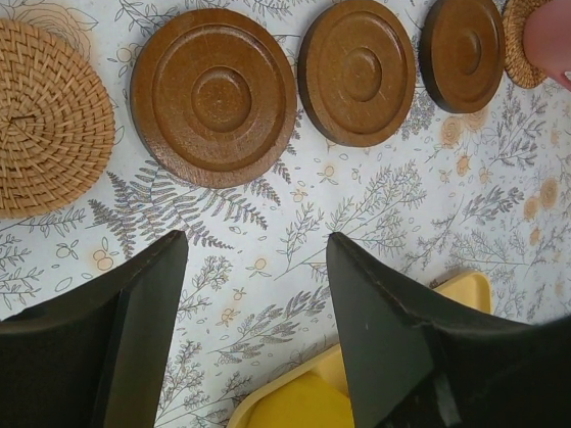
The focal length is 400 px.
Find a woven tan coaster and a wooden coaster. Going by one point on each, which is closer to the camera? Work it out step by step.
Woven tan coaster: pixel (25, 122), depth ≈ 20.0 cm
Wooden coaster: pixel (213, 91), depth ≈ 24.8 cm
Comparison: 20.0 < 24.8
Closer: woven tan coaster
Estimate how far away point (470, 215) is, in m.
0.401
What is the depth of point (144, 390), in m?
0.100
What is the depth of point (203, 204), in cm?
26.0
